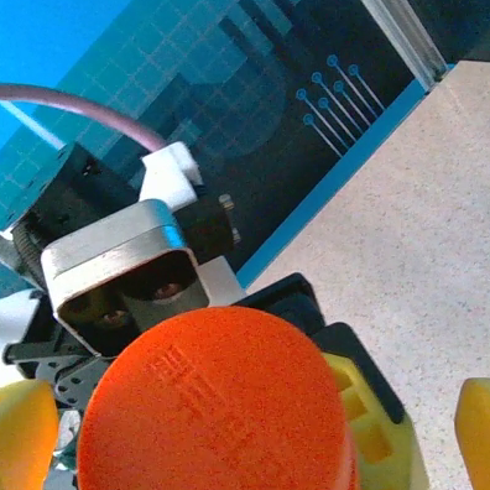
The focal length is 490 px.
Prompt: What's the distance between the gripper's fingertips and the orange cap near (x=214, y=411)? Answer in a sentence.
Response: The orange cap near (x=214, y=411) is located 1.3 cm from the end effector's fingertips.

